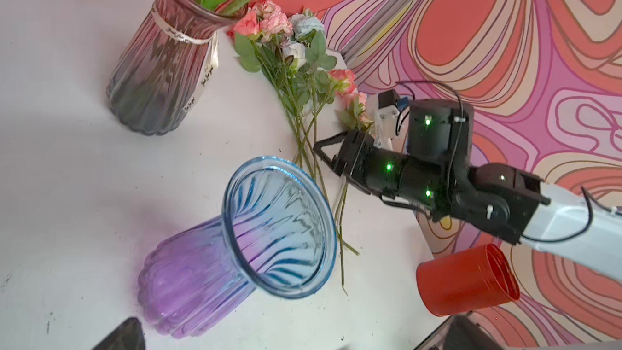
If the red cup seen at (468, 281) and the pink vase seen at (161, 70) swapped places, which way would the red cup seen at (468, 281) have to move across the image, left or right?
left
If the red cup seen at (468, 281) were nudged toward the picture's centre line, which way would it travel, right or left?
left
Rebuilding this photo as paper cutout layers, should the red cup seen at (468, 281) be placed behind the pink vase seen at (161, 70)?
yes
